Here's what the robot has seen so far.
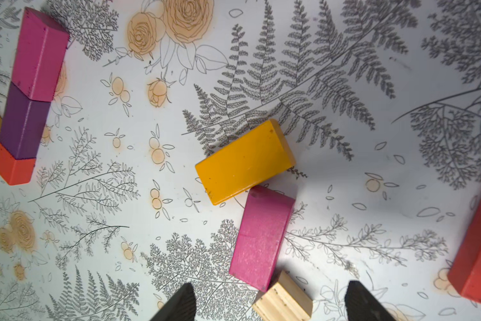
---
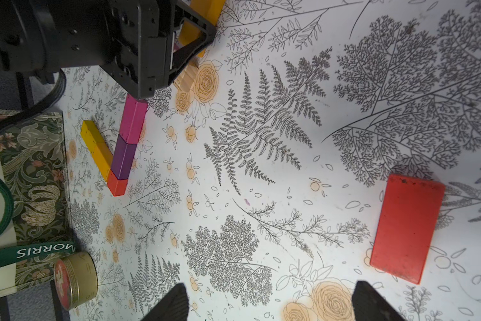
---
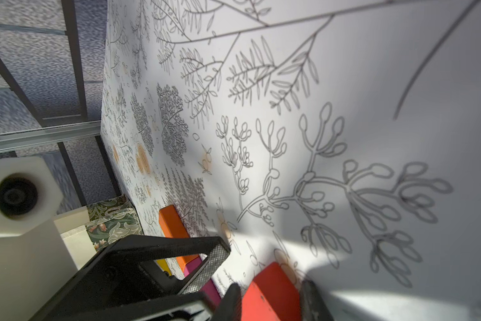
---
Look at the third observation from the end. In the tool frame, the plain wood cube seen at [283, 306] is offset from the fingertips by 0.9 cm to the right, 4.8 cm down and 2.6 cm forward.
